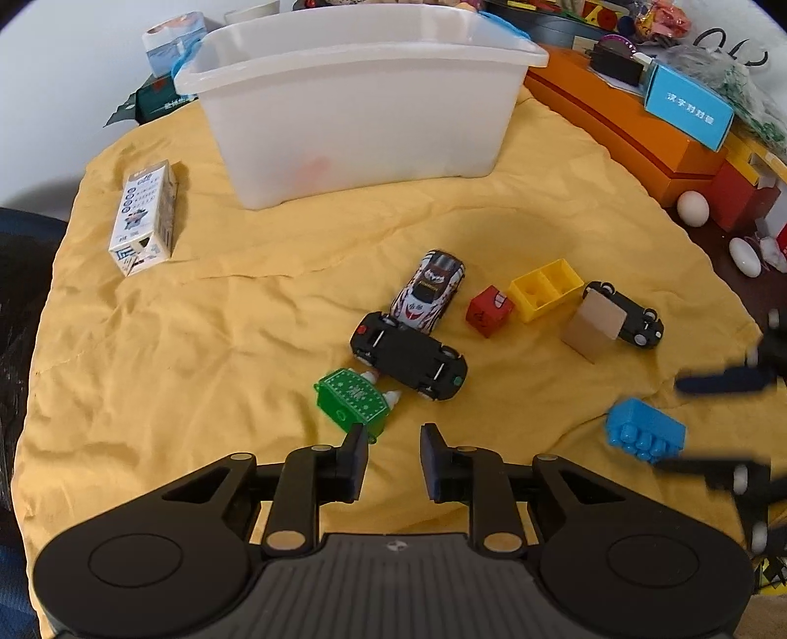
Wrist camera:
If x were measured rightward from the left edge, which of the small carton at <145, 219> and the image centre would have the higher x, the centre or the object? The centre.
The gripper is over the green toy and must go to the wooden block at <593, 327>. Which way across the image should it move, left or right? Right.
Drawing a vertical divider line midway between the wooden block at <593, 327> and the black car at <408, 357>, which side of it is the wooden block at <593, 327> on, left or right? Right.
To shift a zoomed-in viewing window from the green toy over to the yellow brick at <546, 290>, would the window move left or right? Right.
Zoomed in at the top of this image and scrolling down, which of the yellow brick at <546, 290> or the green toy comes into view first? The yellow brick.
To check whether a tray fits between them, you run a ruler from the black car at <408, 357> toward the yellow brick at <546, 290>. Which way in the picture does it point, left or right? Right.
